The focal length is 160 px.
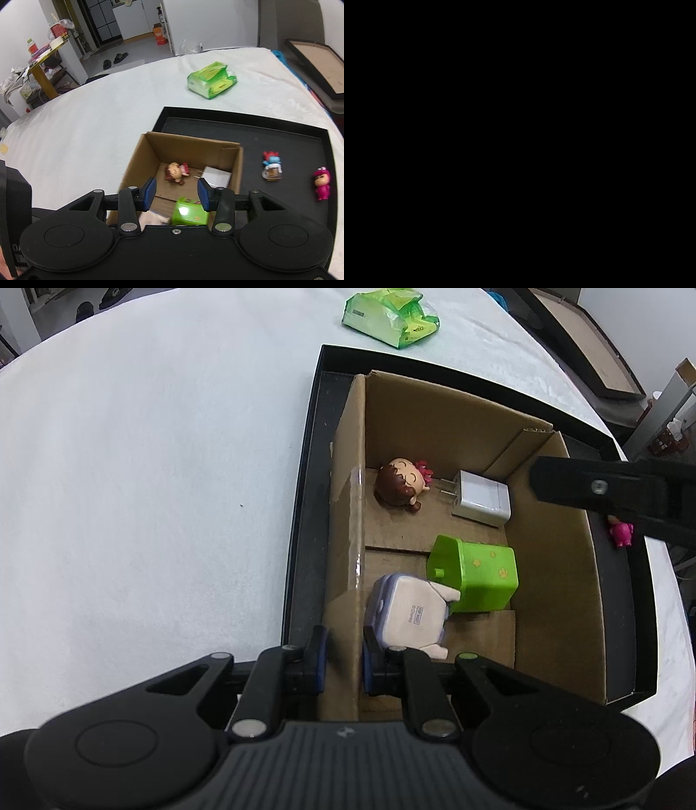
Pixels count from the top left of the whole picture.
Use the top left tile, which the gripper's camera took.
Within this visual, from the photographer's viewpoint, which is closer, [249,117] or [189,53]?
[249,117]

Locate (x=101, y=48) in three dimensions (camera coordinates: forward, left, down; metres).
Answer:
(2.601, 1.537, -1.918)

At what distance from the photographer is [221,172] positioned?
268 millimetres

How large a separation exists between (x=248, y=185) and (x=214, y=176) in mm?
75

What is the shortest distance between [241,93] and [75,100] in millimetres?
663

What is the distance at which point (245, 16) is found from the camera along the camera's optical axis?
1.119 meters

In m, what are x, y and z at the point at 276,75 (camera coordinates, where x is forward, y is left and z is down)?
(0.442, -0.347, -0.230)

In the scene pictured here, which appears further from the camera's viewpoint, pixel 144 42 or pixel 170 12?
pixel 144 42

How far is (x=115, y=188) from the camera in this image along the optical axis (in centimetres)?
31.6

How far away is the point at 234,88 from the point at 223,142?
29.7 centimetres

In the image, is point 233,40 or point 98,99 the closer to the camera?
point 98,99

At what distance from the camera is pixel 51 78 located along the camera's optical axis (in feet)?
3.641

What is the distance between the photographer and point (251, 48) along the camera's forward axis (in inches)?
22.49

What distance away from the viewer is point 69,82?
144.2 cm

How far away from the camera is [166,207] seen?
27.3 centimetres

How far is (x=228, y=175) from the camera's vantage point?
0.261 m

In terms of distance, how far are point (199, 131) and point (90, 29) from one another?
351.3 cm

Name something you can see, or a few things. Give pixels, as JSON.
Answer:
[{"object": "black tray", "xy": [322, 137]}]
